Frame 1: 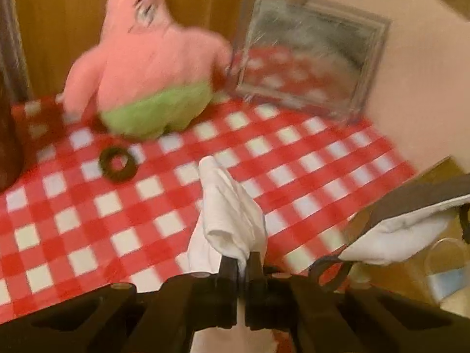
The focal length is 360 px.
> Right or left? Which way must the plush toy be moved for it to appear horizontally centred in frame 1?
right
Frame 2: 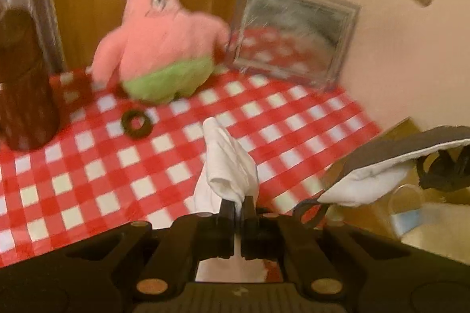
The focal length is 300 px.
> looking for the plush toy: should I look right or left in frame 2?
left
